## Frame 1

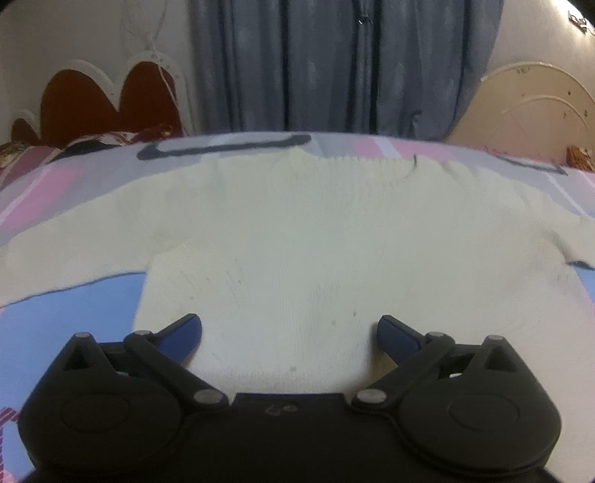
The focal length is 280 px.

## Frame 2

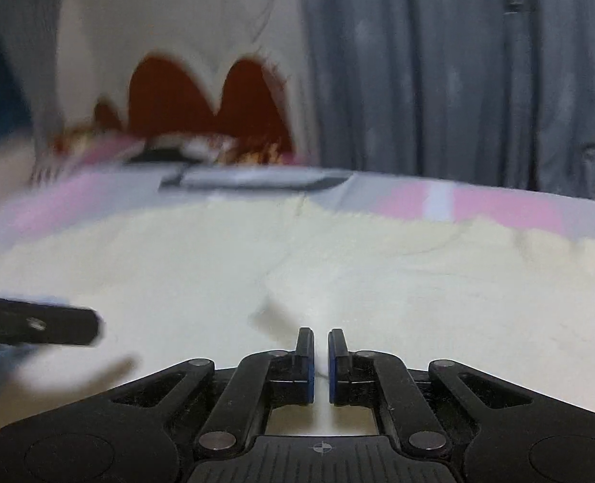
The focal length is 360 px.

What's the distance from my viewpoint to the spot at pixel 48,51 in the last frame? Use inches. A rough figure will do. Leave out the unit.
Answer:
57
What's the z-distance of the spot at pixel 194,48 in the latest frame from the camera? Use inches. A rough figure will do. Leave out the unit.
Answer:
52
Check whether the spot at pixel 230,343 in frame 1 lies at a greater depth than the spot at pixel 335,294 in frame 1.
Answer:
No
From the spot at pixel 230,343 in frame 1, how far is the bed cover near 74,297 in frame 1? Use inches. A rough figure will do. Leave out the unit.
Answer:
5
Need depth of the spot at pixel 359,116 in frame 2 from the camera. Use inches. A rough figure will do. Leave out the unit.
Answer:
42
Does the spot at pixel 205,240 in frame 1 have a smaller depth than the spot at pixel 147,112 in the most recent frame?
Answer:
Yes
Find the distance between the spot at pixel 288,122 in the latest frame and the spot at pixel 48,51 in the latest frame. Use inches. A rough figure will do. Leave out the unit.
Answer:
62
